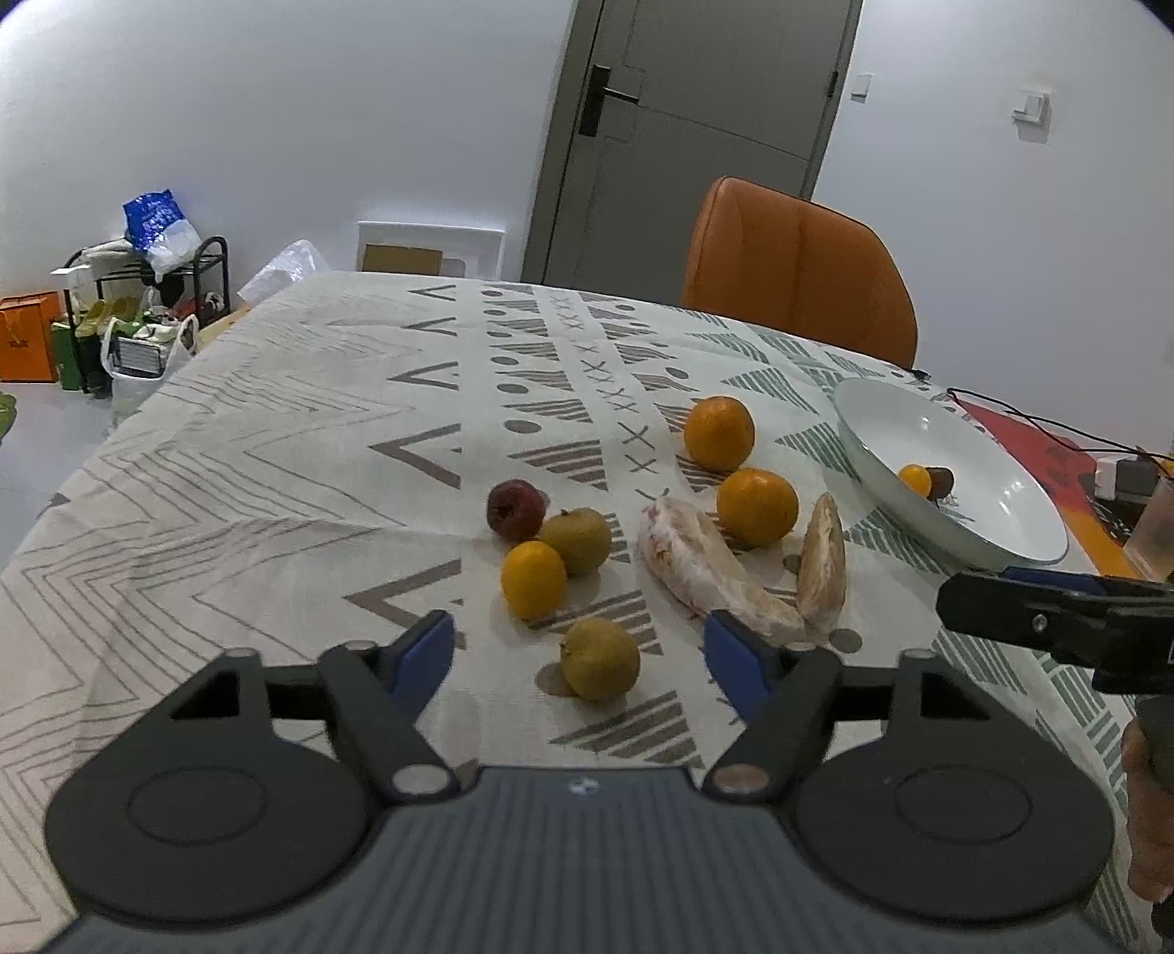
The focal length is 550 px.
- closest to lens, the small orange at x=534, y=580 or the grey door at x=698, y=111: small orange
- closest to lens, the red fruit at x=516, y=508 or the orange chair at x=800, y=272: red fruit
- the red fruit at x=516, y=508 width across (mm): 24
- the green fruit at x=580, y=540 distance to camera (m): 0.204
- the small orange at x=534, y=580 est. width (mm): 24
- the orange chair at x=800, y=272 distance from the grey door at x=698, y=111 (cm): 96.3
